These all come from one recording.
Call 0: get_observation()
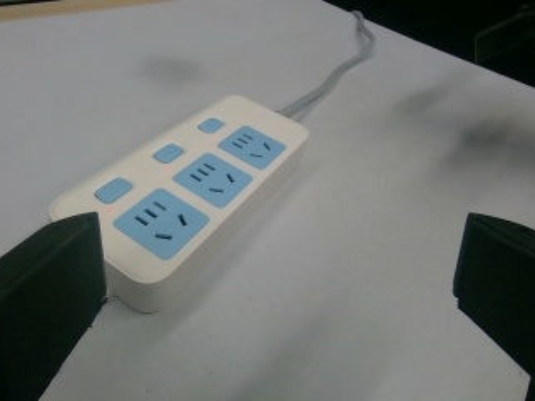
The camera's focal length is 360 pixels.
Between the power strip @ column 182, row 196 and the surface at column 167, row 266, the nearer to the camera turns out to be the surface at column 167, row 266.
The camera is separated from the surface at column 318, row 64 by 41.4 cm.
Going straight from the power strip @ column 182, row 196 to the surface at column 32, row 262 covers 12.9 cm.
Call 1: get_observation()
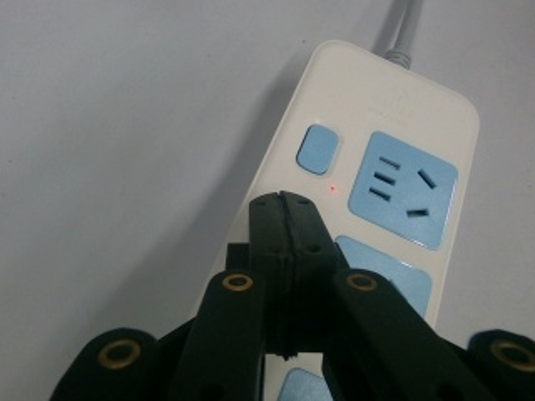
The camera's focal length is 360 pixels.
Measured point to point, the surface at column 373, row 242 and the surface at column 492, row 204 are 8.2 cm apart.
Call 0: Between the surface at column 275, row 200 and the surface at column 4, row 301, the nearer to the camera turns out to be the surface at column 4, row 301.
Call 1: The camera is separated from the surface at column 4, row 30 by 14.9 cm.
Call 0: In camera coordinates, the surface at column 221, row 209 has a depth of 18.9 cm.
